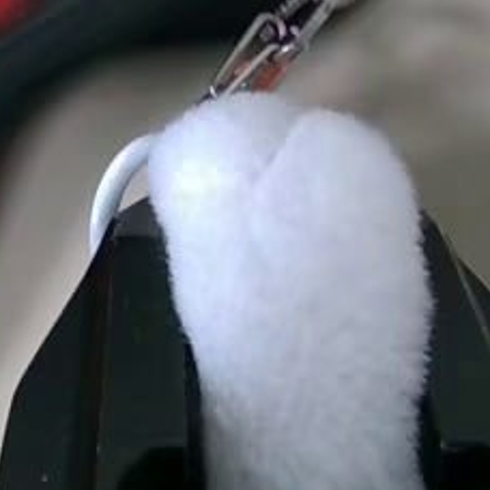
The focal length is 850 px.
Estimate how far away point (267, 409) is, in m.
0.062
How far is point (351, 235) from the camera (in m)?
0.066
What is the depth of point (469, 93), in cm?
11.2
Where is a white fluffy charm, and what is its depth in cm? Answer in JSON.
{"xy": [284, 203], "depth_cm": 6.7}
